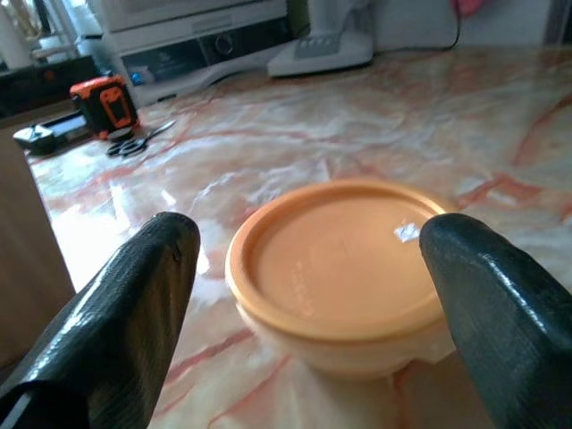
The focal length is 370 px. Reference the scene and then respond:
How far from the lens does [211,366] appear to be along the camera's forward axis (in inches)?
7.87

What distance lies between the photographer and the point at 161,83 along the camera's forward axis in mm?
916

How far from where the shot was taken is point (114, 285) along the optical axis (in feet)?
0.212

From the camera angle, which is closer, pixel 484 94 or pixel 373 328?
pixel 373 328

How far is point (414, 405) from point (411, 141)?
296 mm

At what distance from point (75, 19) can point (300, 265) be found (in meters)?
1.087

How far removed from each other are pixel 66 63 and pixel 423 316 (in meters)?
1.022

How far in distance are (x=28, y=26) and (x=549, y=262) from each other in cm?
126.7

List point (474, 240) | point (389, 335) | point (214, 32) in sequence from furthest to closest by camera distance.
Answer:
point (214, 32)
point (389, 335)
point (474, 240)

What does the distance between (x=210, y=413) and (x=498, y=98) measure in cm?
48.9

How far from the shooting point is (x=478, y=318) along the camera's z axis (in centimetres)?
7.3

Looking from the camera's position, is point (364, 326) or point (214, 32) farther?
point (214, 32)

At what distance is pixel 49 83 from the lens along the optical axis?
2.796ft

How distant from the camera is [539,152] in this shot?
332 mm

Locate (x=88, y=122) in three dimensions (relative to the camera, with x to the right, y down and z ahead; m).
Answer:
(-0.342, -0.154, 0.606)

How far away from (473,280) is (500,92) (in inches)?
19.99

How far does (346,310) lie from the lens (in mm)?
153

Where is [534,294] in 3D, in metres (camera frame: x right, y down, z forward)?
(0.042, 0.014, 0.062)

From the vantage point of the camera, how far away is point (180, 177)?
0.428m

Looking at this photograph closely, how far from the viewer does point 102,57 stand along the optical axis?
36.33 inches

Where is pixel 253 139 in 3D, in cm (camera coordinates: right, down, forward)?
(-5.0, -10.0, 49.0)

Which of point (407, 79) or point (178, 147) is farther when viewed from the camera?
point (407, 79)

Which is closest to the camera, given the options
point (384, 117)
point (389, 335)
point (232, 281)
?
point (389, 335)
